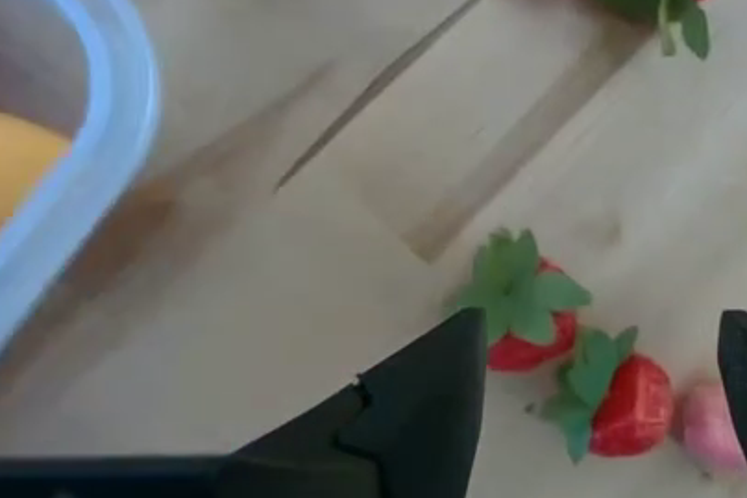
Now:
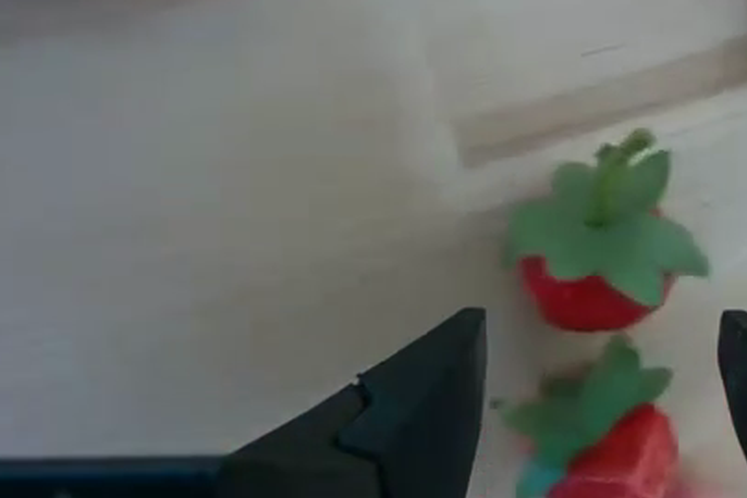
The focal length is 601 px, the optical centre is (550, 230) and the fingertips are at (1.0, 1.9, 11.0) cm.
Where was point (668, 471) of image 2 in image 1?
[664, 394]
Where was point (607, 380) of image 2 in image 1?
[586, 359]
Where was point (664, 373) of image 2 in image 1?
[631, 330]
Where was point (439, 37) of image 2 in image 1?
[370, 187]
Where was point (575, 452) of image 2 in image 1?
[593, 415]
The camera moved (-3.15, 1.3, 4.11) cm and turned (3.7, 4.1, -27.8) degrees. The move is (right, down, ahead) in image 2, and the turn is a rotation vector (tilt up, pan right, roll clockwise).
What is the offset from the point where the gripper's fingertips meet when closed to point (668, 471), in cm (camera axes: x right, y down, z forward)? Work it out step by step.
In image 1: (664, 394)
Lens distortion: small
With the camera's turn undone = (664, 394) rotated by (-3.7, -4.1, 27.8) degrees = (524, 459)
Parallax in x = 524 - 668 = -144 px
Pixels from centre = 524 - 550 = -26 px
Depth = (focal length * move right - pixels from centre * move ahead) / parallax = (601 * (-3.15) - (-26) * 4.11) / (-144) = (-1893.15 - (-106.86)) / (-144) = -1786.29 / (-144) = 12.4 cm
Right of the camera = (x - centre x) * depth / focal length = (668 - 550) * 12.4 / 601 = 2.4 cm
Down from the camera = (y - centre y) * depth / focal length = (471 - 230) * 12.4 / 601 = 5.0 cm
Offset = (right, down, depth) - fingertips = (2.4, 5.0, 12.4) - (1.0, 1.9, 11.0) = (1.4, 3.1, 1.4) cm
Would the fingertips close on that exact spot? no
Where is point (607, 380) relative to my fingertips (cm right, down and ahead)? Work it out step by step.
In image 1: (586, 359)
Lens distortion: small
With the camera's turn undone = (586, 359) rotated by (-3.7, -4.1, 27.8) degrees = (470, 391)
Parallax in x = 470 - 607 = -137 px
Pixels from centre = 470 - 550 = -80 px
Depth = (focal length * move right - pixels from centre * move ahead) / parallax = (601 * (-3.15) - (-80) * 4.11) / (-137) = (-1893.15 - (-328.8)) / (-137) = -1564.35 / (-137) = 11.4 cm
Right of the camera = (x - centre x) * depth / focal length = (607 - 550) * 11.4 / 601 = 1.1 cm
Down from the camera = (y - centre y) * depth / focal length = (380 - 230) * 11.4 / 601 = 2.8 cm
Offset = (right, down, depth) - fingertips = (1.1, 2.8, 11.4) - (1.0, 1.9, 11.0) = (0.1, 0.9, 0.4) cm
Would the fingertips close on that exact spot? maybe
